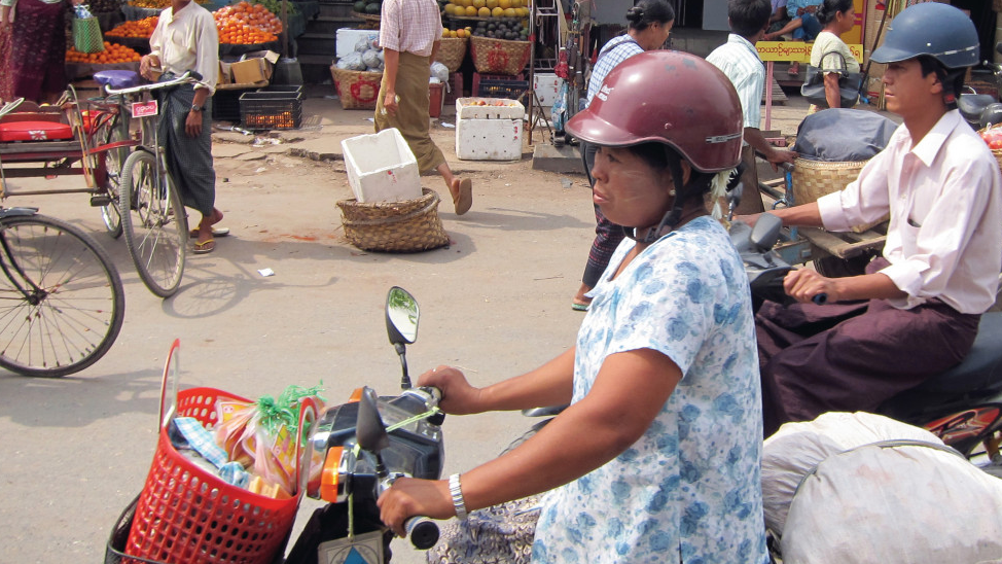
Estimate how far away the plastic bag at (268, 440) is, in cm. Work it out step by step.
Edge pixels: (290, 385), (290, 495)
True span ≈ 20.2 cm
Span in pixels = 495 − 385 = 110 px
Focal length ≈ 1030 px
Depth = focal length × true span / span in pixels = 1030 × 20.2 / 110 = 189.1 cm
